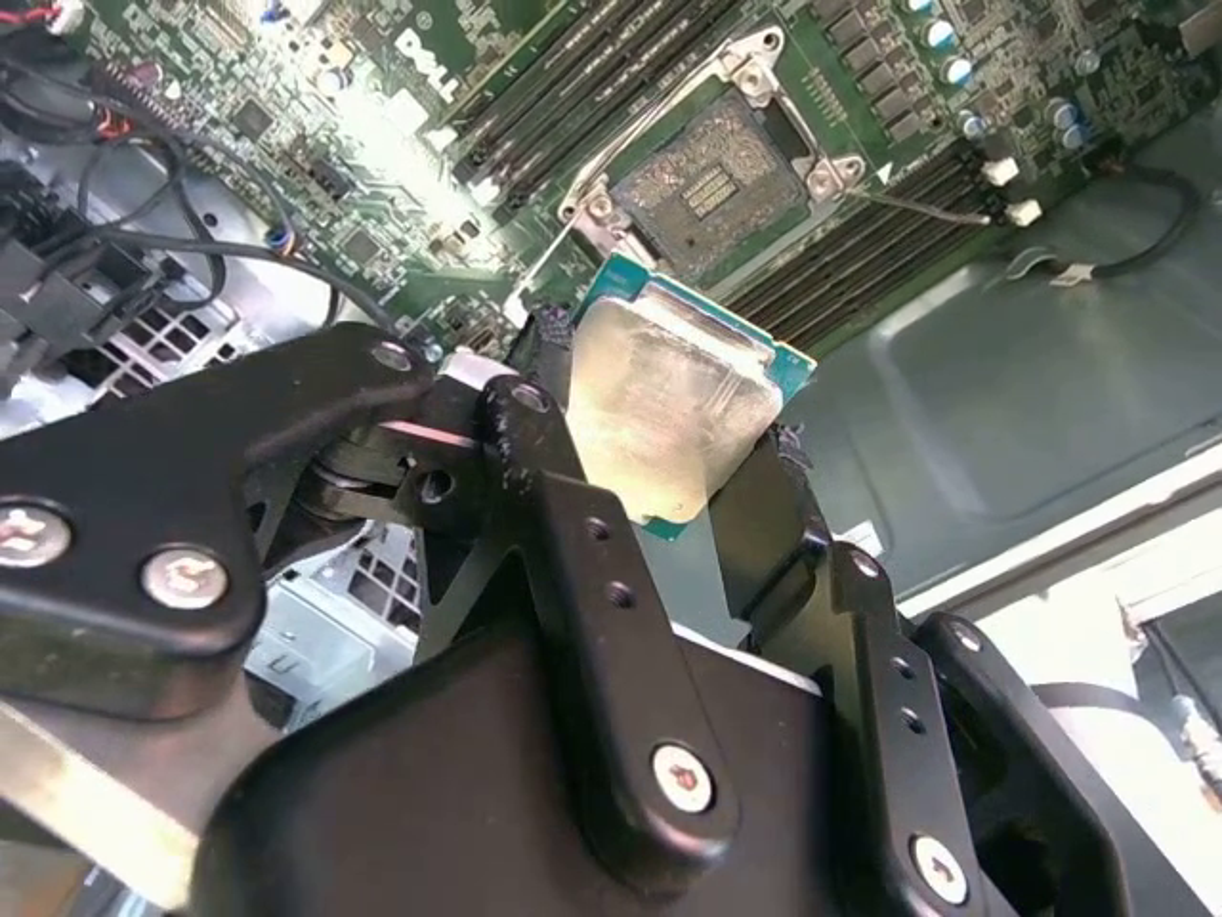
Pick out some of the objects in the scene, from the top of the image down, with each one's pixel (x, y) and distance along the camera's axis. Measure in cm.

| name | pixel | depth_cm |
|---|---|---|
| black RAM slot | [552, 115] | 27.5 |
| black RAM slot | [484, 121] | 27.3 |
| black RAM slot | [552, 151] | 28.3 |
| green motherboard | [436, 155] | 28.6 |
| black cable | [174, 161] | 28.8 |
| metal CPU socket | [724, 180] | 28.7 |
| black cable | [1190, 201] | 24.4 |
| black RAM slot | [827, 256] | 30.3 |
| black cable | [73, 262] | 24.3 |
| black cable | [359, 297] | 31.0 |
| black cable | [1159, 639] | 45.7 |

